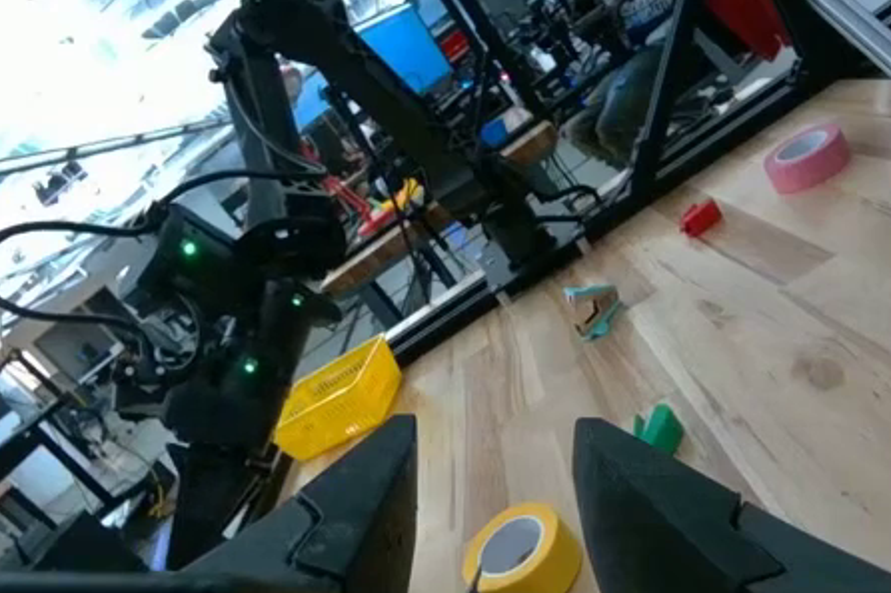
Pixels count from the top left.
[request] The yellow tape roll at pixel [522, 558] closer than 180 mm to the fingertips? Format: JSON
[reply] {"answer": false}
